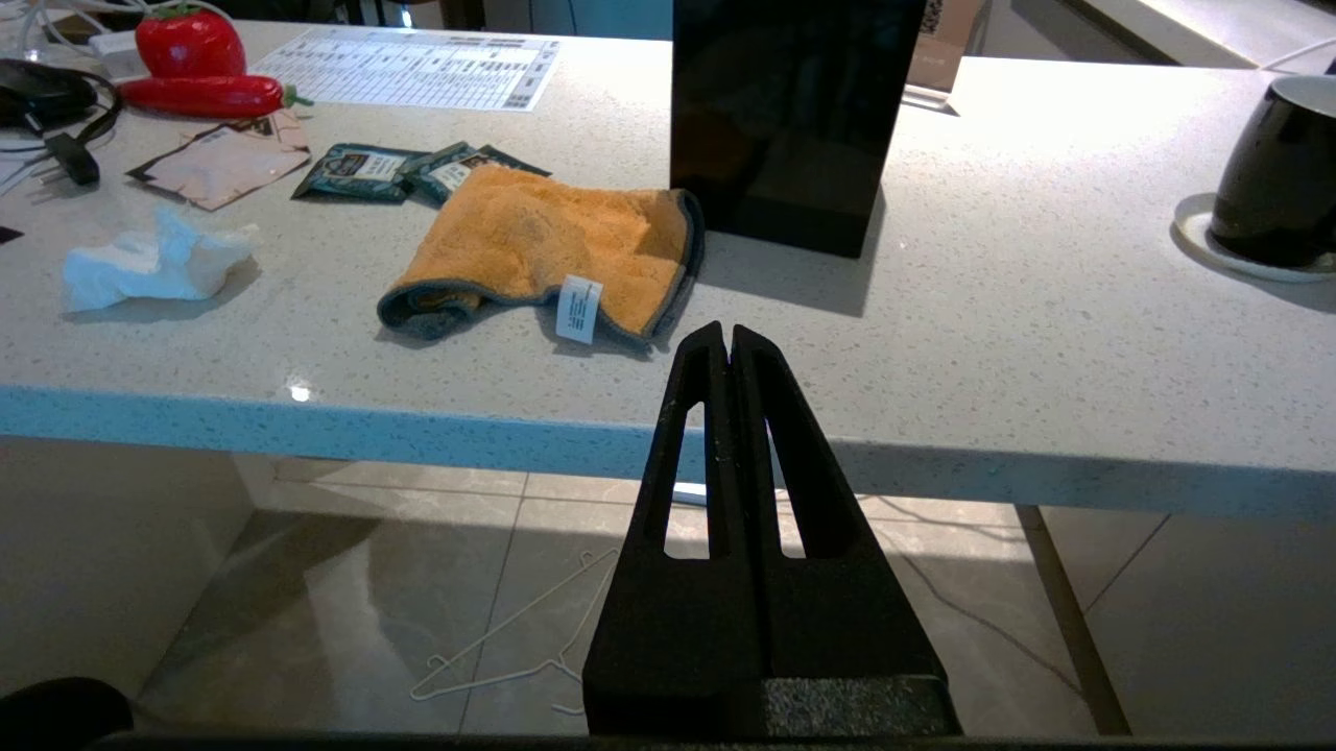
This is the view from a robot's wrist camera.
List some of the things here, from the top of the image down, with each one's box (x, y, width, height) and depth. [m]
- black rectangular box: [671, 0, 254, 258]; 0.405 m
- red chili pepper: [135, 4, 111, 73]; 0.576 m
- white printed paper: [252, 26, 308, 86]; 0.697 m
- black power adapter: [0, 59, 122, 127]; 0.547 m
- red chili pepper: [119, 75, 193, 44]; 0.572 m
- black mug: [1210, 76, 126, 191]; 0.429 m
- white printed paper: [0, 139, 41, 57]; 0.506 m
- orange cloth: [378, 164, 325, 178]; 0.407 m
- white saucer: [1174, 193, 162, 91]; 0.498 m
- crumpled white tissue: [64, 205, 194, 107]; 0.376 m

